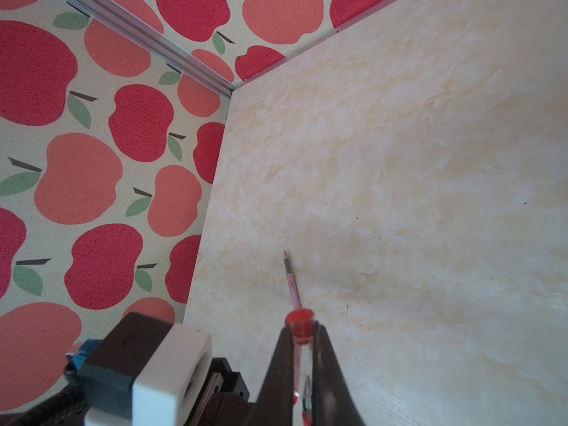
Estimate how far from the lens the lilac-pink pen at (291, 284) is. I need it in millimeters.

402

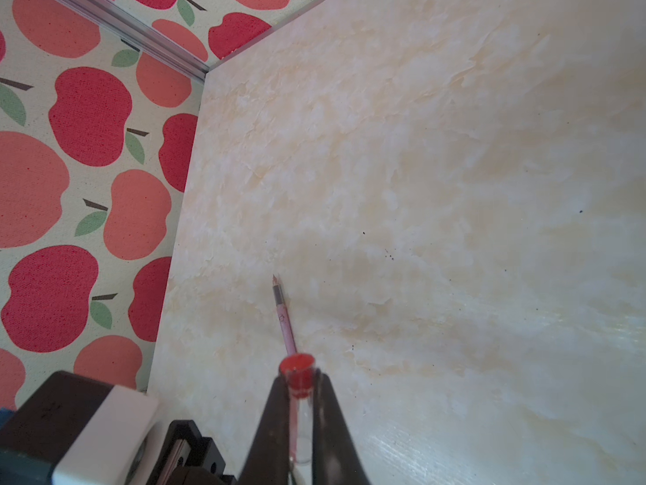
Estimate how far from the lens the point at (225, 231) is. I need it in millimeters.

519

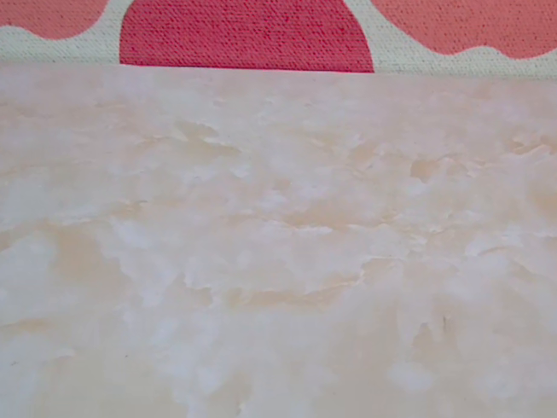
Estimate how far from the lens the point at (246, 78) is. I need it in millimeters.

407

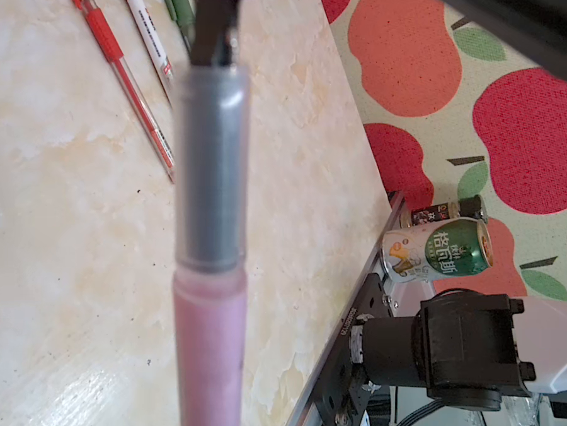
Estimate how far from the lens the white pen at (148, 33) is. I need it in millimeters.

278

